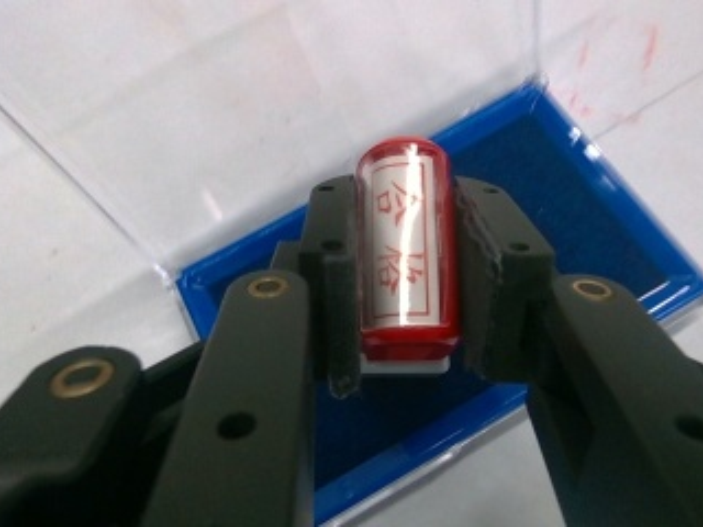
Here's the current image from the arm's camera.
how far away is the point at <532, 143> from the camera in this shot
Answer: 14.8 centimeters
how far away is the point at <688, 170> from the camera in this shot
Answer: 15.3 centimeters
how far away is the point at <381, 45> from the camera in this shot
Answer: 18.6 centimeters
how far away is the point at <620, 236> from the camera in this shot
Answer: 13.4 centimeters
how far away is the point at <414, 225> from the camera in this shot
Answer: 10.5 centimeters
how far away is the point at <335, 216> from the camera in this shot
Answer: 9.7 centimeters
